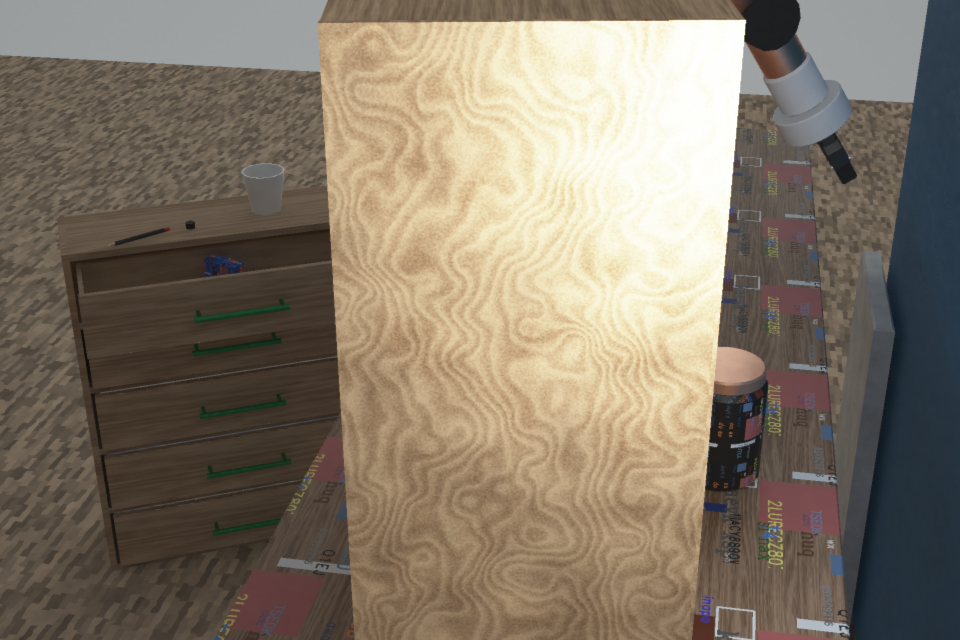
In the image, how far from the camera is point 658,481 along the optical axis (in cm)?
92.7

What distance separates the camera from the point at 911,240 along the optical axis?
2.17 meters

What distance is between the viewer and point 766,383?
1317 millimetres

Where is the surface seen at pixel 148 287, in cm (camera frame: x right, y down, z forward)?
(-56.1, -5.5, 225.1)

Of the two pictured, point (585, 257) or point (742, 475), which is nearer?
point (585, 257)

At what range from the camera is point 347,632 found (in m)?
1.15

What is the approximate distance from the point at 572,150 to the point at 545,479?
241mm

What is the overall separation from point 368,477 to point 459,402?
0.09 meters

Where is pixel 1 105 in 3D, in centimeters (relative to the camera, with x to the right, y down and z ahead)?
(-191.7, -85.9, 532.8)

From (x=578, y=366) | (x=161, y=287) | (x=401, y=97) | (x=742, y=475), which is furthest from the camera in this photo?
(x=161, y=287)

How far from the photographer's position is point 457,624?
983 millimetres

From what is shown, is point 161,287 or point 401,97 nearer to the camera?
point 401,97

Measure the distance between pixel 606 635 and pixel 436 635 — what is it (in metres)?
0.13

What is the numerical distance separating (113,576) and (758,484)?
5.439 feet

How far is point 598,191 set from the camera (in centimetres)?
82.9

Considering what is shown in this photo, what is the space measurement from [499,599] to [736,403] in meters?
0.41

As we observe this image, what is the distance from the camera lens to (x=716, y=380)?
1287mm

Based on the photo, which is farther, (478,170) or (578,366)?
(578,366)

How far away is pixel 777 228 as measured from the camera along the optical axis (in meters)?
1.94

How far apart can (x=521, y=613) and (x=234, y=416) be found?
1.66 meters

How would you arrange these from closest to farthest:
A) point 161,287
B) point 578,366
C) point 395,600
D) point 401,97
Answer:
point 401,97, point 578,366, point 395,600, point 161,287

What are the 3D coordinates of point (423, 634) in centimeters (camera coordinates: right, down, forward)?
(-4.2, 23.3, 98.7)

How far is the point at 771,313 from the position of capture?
66.81 inches
